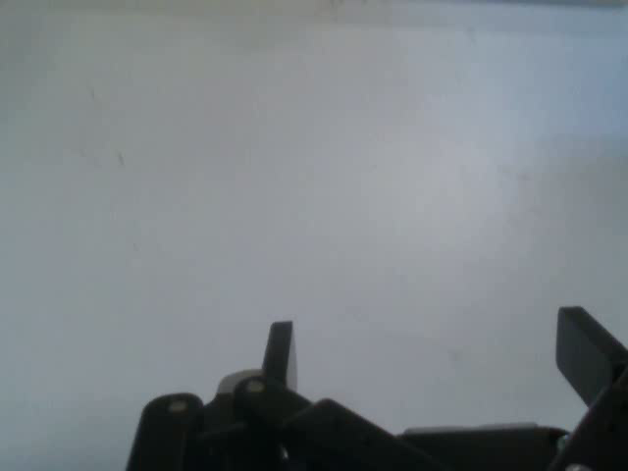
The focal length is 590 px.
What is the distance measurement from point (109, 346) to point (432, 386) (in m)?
0.19

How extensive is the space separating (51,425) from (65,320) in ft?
0.20

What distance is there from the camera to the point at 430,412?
35.7 cm

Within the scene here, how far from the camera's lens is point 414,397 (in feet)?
1.17

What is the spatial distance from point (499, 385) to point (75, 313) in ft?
0.85

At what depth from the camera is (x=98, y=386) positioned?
1.142 ft

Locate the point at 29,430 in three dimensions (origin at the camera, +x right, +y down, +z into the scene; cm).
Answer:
(-16.2, 11.2, 34.1)

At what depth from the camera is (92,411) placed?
34.5 cm

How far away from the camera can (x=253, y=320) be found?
362 millimetres

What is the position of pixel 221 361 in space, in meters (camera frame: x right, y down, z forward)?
(-0.056, 0.076, 0.355)

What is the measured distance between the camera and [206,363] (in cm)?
35.4

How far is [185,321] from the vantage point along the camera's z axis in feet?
1.18

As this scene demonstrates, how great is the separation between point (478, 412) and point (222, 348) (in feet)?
0.52

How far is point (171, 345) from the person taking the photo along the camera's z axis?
35.6 centimetres

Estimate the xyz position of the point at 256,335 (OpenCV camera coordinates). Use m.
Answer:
(-0.035, 0.061, 0.360)

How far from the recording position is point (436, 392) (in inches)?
14.15
